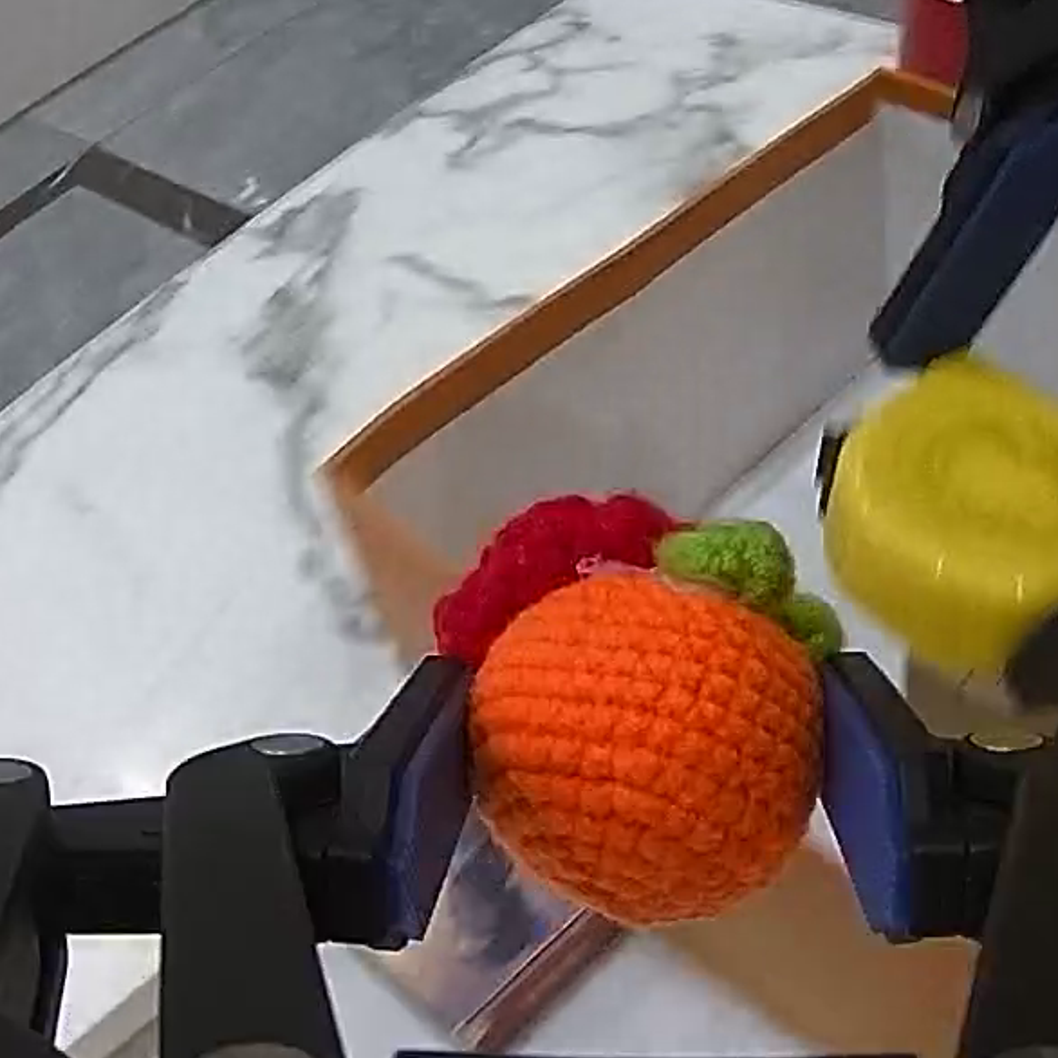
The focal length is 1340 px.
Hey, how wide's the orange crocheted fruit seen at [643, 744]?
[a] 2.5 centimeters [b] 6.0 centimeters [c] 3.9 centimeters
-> c
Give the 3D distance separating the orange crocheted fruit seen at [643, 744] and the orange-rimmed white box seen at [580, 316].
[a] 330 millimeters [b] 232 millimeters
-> b
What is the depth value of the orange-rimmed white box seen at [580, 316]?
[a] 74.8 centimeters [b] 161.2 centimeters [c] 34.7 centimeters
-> c
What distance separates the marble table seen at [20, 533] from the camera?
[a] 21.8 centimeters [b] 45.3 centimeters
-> b
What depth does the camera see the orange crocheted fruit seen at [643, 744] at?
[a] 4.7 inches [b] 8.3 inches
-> a
